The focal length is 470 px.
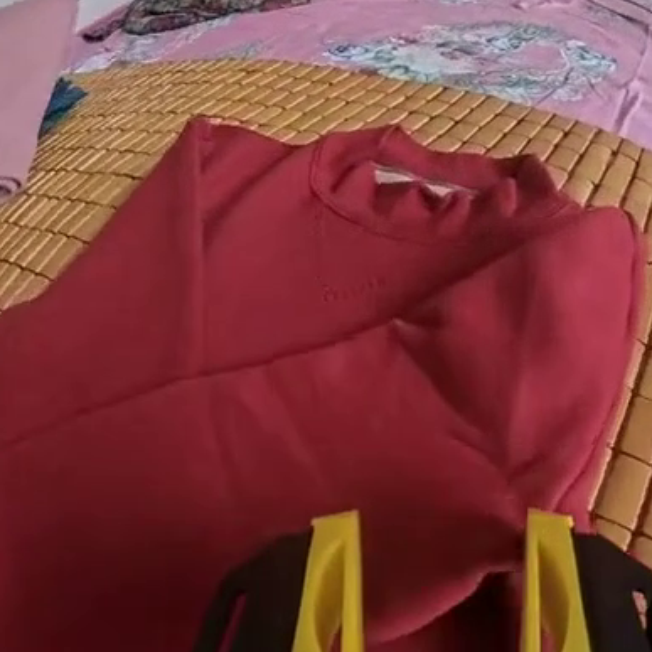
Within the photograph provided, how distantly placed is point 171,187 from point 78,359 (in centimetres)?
14.2

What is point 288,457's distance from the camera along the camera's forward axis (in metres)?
0.22

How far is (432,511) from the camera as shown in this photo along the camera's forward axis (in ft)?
0.61

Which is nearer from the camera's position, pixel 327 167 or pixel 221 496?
pixel 221 496

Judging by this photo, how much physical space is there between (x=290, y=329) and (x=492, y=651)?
7.91 inches

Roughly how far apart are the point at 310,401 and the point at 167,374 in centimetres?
8.7

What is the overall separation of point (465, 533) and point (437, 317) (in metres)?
0.12

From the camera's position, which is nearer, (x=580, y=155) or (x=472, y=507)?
(x=472, y=507)

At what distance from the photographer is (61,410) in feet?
0.86

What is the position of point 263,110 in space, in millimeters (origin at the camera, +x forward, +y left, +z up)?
(507, 72, 232)

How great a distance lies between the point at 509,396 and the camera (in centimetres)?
21.1

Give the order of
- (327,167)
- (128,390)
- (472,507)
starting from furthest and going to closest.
(327,167) → (128,390) → (472,507)

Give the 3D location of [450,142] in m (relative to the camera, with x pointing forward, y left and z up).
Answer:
(0.417, -0.100, 0.169)

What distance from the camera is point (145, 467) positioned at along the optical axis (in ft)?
0.74

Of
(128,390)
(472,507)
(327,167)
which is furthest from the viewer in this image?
(327,167)

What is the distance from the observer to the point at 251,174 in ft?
1.23

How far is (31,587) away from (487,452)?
0.23 metres

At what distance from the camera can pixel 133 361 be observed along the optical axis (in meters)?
0.28

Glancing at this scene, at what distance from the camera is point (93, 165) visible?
49.2 cm

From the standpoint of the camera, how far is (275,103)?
20.29 inches

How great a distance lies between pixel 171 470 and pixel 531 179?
0.31m

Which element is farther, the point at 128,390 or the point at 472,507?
the point at 128,390

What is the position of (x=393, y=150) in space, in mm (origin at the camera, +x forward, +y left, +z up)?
(386, -48, 144)
